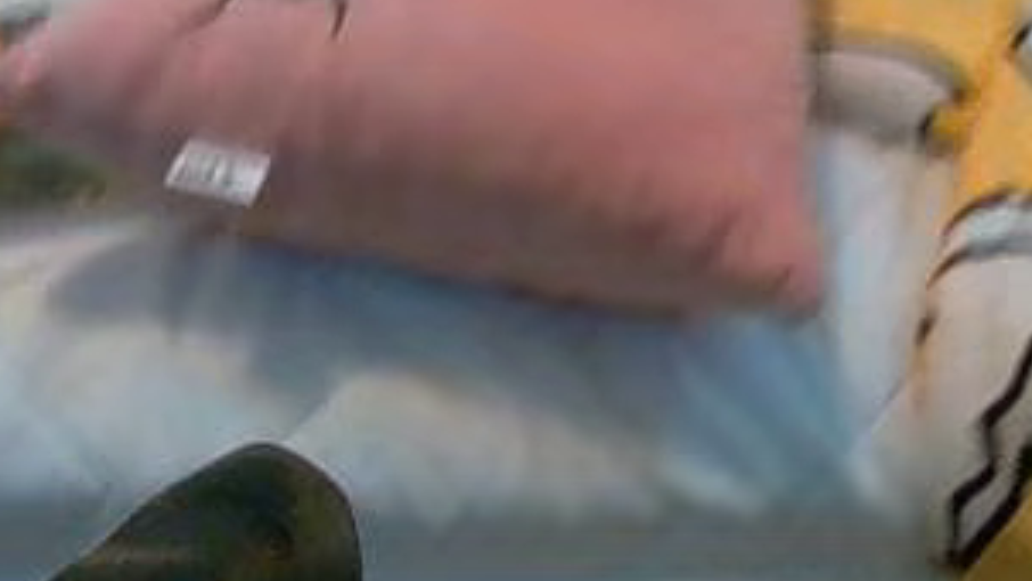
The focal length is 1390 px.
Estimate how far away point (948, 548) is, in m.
0.45
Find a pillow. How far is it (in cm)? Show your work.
Position in the image: (476, 32)
Opposite edges: (65, 10), (803, 38)
Size in pixels = sqrt((803 - 65)^2 + (38 - 10)^2) = 739 px
Actual size: about 23.8 cm
Depth = focal length * actual size / size in pixels = 1390 * 23.8 / 739 = 44.8 cm
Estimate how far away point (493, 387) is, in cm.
46.5
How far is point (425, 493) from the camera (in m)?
0.45
